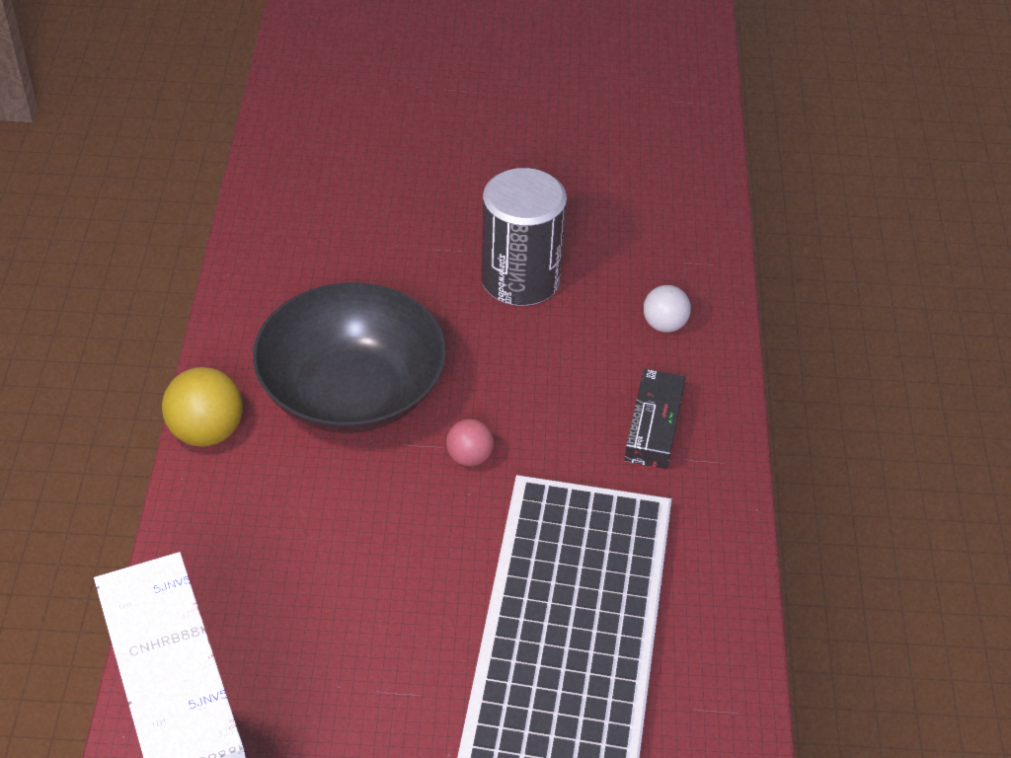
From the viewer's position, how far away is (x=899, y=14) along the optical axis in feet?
9.31

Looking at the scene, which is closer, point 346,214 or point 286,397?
point 286,397

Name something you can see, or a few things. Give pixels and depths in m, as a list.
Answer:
- ball (201, 407): 1.313 m
- box (655, 418): 1.366 m

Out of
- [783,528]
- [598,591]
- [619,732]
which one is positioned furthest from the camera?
[783,528]

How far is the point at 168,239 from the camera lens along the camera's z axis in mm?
2411

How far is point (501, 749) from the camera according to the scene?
1164mm

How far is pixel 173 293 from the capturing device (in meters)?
2.34

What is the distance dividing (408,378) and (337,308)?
0.303 ft

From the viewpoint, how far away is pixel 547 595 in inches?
49.27

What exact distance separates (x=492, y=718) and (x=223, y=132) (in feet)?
5.25

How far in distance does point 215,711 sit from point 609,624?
36.8cm

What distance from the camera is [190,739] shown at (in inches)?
37.74

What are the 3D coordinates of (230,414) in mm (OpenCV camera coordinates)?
(-228, 29, 1327)

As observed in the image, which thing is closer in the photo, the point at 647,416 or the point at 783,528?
the point at 647,416

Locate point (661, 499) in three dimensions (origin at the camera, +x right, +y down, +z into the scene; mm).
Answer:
(129, 100, 1320)

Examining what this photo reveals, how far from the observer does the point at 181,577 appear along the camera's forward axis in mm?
1034

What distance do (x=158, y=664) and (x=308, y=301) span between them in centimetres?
49.0

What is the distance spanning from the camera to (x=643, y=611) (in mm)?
1244
